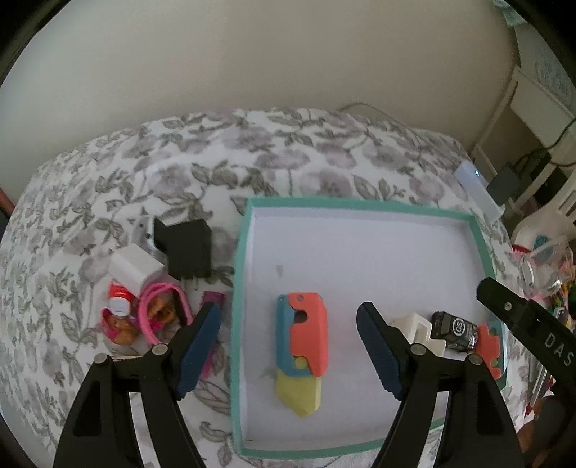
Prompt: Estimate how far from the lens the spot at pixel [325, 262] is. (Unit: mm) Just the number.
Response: 216

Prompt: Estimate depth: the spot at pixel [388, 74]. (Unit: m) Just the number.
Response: 0.297

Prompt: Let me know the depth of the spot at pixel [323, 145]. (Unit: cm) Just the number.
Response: 30.2

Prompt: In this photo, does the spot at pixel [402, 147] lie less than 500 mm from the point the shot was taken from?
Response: yes

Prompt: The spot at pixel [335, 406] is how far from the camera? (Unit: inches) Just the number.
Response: 6.1

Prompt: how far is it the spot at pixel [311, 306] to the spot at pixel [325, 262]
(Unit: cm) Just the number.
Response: 5.6

